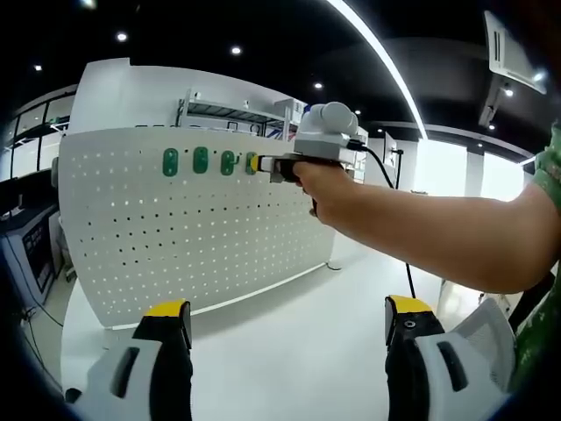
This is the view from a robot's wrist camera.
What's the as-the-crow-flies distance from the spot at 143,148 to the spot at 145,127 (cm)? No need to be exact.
The spot at 145,127 lies at a distance from the spot at 143,148 of about 3 cm.
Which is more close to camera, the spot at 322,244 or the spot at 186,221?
Looking at the spot at 322,244 and the spot at 186,221, what sits nearer the lens is the spot at 186,221.
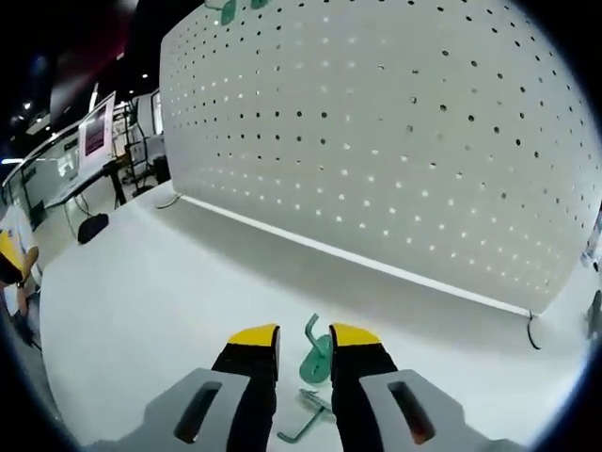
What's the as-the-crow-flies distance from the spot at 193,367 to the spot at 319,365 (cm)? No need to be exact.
The spot at 319,365 lies at a distance from the spot at 193,367 of about 10 cm.
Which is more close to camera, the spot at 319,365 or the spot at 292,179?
Looking at the spot at 319,365 and the spot at 292,179, what sits nearer the lens is the spot at 319,365.
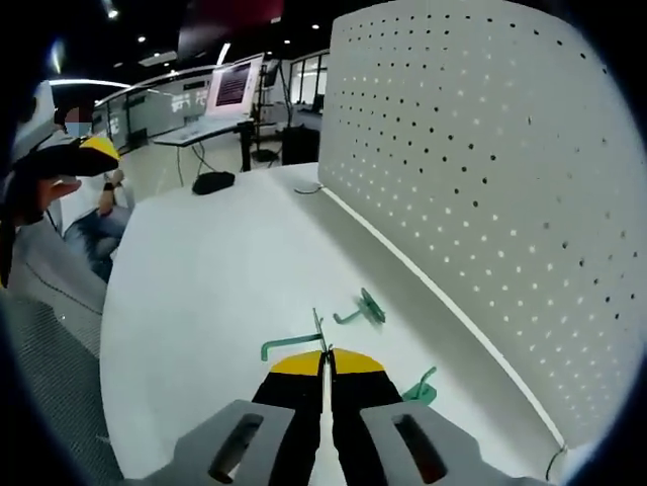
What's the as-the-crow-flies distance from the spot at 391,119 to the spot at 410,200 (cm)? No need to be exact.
The spot at 410,200 lies at a distance from the spot at 391,119 of about 11 cm.
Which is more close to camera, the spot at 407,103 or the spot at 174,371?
Looking at the spot at 407,103 and the spot at 174,371, what sits nearer the lens is the spot at 174,371.
